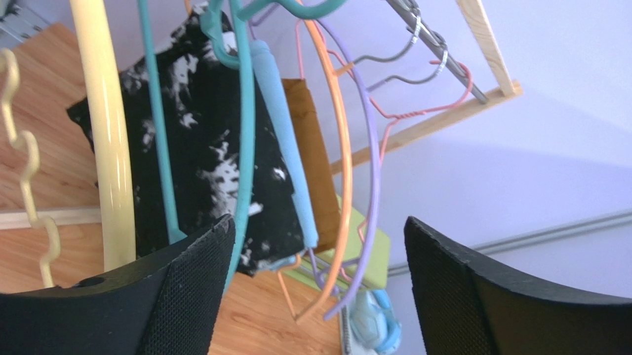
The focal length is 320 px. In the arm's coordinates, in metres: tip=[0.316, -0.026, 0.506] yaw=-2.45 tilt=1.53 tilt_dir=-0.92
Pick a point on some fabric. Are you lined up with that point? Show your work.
Fabric: pixel (306, 124)
Going straight down, the gripper lands at: (22, 341)
Gap right in the picture ≈ 0.134 m
Gap up in the picture ≈ 0.269 m
Picture right, in the arm's axes = (cos(yaw), sin(yaw)) = (cos(-2.45), sin(-2.45)) = (-0.770, -0.638)
Picture up, in the arm's axes = (-sin(yaw), cos(yaw)) = (0.638, -0.770)
Move = gap right · picture right + gap up · picture up = 0.134 · (-0.770, -0.638) + 0.269 · (0.638, -0.770) = (0.068, -0.293) m
Goal = tip + move = (0.316, -0.026) + (0.068, -0.293) = (0.384, -0.319) m
Distance to move = √(0.068² + (-0.293)²) = 0.301 m
Lined up (within 0.02 m)? 0.301 ≥ 0.02, so no
